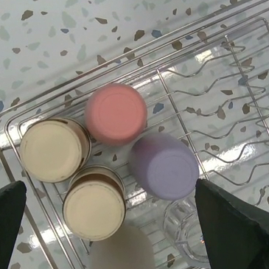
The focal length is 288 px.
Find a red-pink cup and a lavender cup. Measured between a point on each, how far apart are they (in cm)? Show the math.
Red-pink cup: pixel (116, 112), depth ~ 27.6 cm
Lavender cup: pixel (164, 166), depth ~ 28.1 cm
Offset across the image ~ 7.0 cm
Depth offset = 28.1 - 27.6 = 0.5 cm
Distance = sqrt(offset across the image**2 + depth offset**2) = sqrt(7.0**2 + 0.5**2) = 7.0 cm
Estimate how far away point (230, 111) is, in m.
0.42
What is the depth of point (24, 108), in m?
0.40
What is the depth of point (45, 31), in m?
0.40
